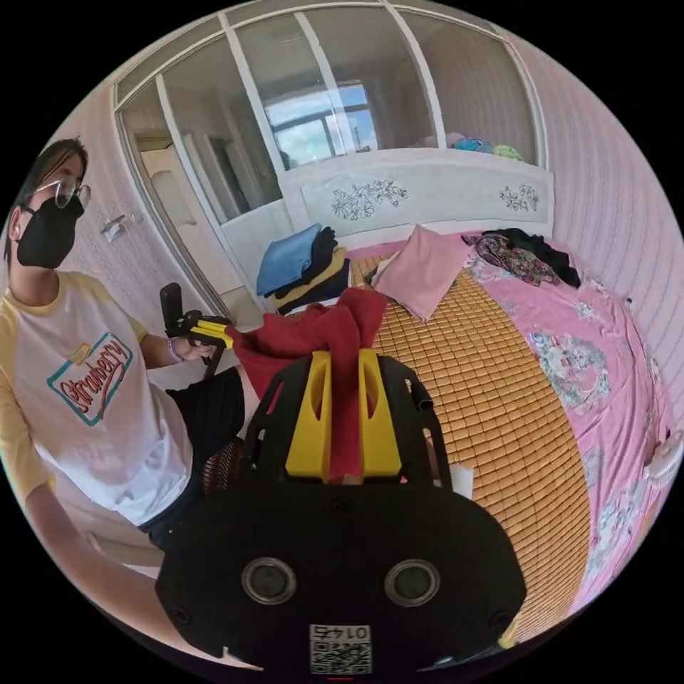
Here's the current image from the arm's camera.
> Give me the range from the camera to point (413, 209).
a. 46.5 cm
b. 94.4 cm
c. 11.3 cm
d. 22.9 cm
b. 94.4 cm
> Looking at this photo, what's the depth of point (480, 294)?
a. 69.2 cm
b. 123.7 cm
a. 69.2 cm
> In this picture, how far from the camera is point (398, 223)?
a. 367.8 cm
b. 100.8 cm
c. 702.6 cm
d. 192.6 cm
b. 100.8 cm
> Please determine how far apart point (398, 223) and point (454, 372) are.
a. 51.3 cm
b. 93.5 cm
b. 93.5 cm
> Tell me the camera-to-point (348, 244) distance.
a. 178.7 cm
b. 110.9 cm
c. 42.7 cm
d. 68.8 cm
b. 110.9 cm
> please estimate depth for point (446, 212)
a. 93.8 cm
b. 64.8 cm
a. 93.8 cm
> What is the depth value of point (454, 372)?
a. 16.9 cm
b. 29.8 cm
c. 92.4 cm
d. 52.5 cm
d. 52.5 cm
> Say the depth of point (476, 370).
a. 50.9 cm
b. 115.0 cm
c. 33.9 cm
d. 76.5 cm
a. 50.9 cm
